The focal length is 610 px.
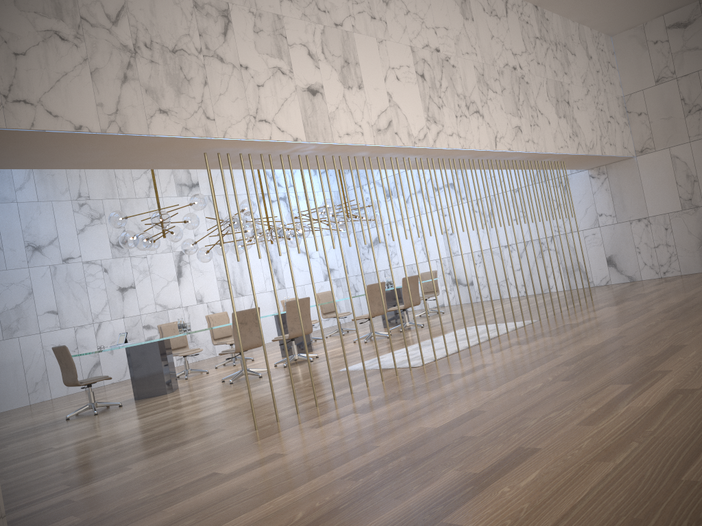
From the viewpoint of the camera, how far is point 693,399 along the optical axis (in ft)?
12.2

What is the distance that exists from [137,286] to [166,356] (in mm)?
4386

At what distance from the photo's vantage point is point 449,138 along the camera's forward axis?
7.57 meters

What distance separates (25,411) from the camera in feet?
33.0

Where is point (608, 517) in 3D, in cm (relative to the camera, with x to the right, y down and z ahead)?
(101, 100, 239)

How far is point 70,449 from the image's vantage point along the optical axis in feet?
19.6

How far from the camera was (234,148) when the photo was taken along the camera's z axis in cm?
557

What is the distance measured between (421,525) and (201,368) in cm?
977

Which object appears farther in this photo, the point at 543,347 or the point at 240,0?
the point at 543,347

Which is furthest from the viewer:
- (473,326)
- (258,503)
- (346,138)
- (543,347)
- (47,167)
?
(473,326)

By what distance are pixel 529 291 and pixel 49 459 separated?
36.4 feet

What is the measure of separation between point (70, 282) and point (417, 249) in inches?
337

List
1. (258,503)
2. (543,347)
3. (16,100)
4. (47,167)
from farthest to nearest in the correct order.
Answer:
(543,347), (47,167), (16,100), (258,503)

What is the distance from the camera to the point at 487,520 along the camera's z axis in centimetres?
257

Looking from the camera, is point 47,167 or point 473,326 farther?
point 473,326

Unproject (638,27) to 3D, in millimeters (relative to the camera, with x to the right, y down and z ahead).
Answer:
(5671, -4657, 11988)

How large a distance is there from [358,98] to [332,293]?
2.10 meters

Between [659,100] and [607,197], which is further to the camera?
[607,197]

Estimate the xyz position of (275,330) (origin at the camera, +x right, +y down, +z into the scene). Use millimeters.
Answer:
(-1879, 1691, 15221)

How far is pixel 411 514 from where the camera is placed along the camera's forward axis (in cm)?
280

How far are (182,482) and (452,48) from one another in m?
6.29

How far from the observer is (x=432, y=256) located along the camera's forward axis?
16.0 meters

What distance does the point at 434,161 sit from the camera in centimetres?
828
